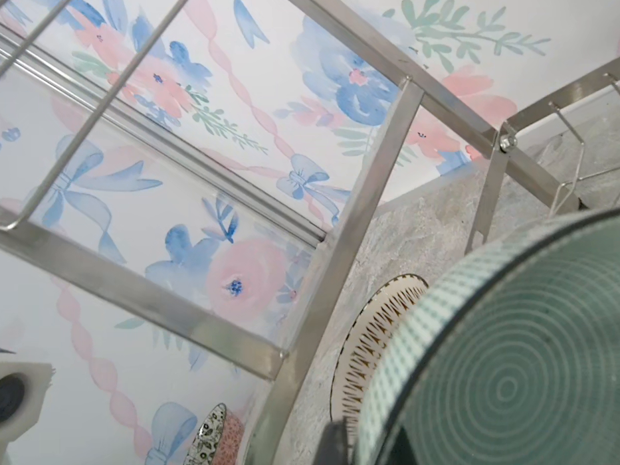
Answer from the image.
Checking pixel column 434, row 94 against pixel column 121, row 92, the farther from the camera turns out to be pixel column 121, row 92.
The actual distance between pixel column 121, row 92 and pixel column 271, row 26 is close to 36.3 centimetres.
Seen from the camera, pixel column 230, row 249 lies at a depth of 80.0 centimetres.
